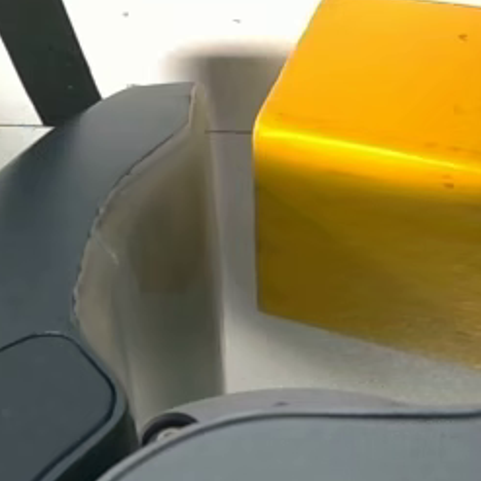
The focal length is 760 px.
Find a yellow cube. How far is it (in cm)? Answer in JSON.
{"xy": [413, 139], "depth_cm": 9.8}
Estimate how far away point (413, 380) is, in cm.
18.5
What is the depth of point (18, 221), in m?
0.090
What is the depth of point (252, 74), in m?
0.147
